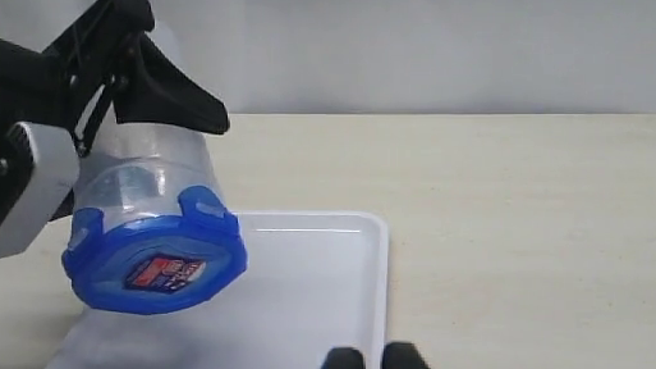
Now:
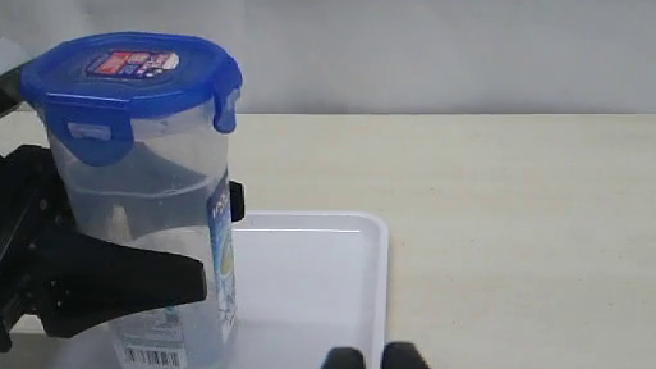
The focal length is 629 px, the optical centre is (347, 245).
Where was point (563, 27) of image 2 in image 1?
[563, 27]
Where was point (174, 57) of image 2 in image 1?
moved
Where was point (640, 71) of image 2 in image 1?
[640, 70]
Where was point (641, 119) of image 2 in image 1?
[642, 119]
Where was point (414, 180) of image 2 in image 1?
[415, 179]
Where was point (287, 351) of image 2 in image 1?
[286, 351]
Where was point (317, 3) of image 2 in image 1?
[317, 2]
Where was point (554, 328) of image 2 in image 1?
[554, 328]
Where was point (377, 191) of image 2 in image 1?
[377, 191]
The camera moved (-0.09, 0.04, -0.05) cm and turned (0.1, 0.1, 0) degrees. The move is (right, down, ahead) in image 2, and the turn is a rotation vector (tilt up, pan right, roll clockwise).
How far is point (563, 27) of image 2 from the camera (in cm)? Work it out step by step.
Match in image 1: (563, 27)
Lens distortion: small
Corrected for the turn = (563, 27) rotated by (-0.1, -0.1, 0) degrees = (562, 28)
Disparity in x = 562 − 563 = -1 px, too small to triangulate
Depth by eye ≈ 63.2 cm
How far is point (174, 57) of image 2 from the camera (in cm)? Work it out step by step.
Match in image 1: it moved, so can't triangulate
Depth by eye ≈ 28.1 cm
